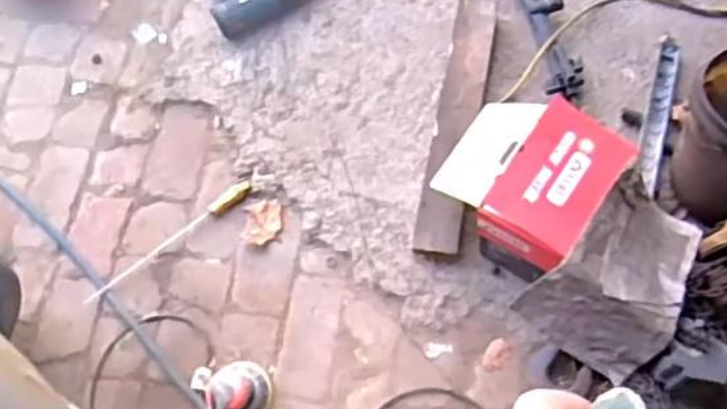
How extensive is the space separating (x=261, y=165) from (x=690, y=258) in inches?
33.08

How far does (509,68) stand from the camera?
1.57m

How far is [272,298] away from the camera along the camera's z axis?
1482 mm

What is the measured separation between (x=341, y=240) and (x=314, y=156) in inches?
7.42

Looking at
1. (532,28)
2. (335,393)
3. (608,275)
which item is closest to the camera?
(608,275)

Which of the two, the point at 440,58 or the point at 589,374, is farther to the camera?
the point at 440,58

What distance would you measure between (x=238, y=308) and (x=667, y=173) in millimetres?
850

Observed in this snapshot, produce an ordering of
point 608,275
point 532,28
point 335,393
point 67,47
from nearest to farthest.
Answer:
point 608,275 < point 335,393 < point 532,28 < point 67,47

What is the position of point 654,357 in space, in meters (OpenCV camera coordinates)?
(0.497, 0.263, 1.284)

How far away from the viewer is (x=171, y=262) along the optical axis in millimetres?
1541

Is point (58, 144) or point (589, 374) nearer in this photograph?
point (589, 374)

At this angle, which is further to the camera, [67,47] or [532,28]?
[67,47]

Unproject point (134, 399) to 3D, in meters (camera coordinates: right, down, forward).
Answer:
(-0.409, 0.351, 1.459)

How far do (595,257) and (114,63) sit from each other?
1099 mm

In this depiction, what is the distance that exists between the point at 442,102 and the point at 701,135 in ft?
1.68

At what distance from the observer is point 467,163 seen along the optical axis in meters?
1.37

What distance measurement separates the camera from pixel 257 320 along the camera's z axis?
1.47 metres

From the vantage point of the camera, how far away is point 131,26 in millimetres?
1760

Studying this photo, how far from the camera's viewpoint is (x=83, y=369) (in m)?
1.50

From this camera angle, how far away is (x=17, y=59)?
5.785 ft

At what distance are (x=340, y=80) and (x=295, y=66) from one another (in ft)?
0.34

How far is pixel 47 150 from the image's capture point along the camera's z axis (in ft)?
5.45

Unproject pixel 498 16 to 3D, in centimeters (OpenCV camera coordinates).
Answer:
(28.3, -39.7, 159.9)
